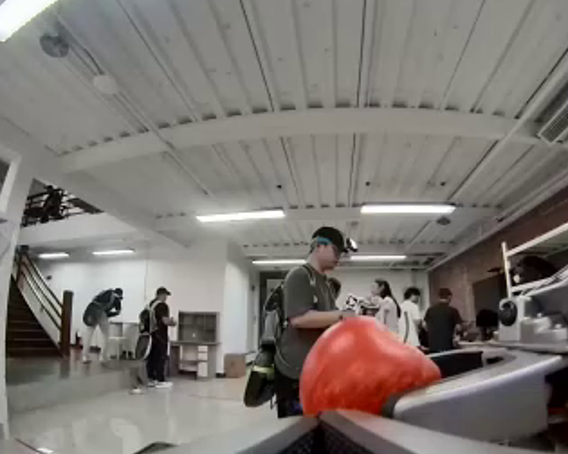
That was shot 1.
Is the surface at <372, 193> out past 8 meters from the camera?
no
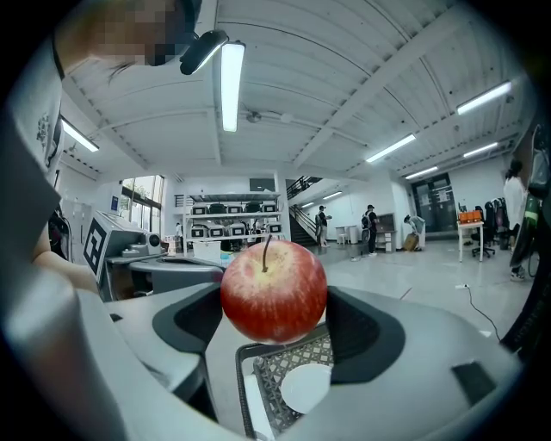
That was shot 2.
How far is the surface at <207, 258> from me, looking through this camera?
approx. 1.41 meters
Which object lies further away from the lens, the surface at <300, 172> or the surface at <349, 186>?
the surface at <349, 186>
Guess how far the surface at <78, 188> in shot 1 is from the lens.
approx. 3.10 meters
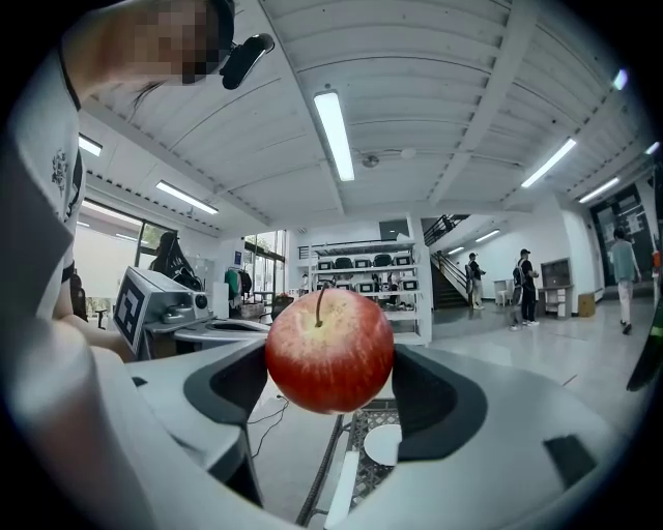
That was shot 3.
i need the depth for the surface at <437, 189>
approx. 2.39 meters
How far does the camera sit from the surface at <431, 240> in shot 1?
approx. 4.48 meters
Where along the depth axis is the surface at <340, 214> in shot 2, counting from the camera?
approx. 5.52 meters
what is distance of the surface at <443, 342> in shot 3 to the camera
approx. 2.26 meters
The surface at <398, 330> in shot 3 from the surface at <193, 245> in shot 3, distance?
approx. 5.47 meters
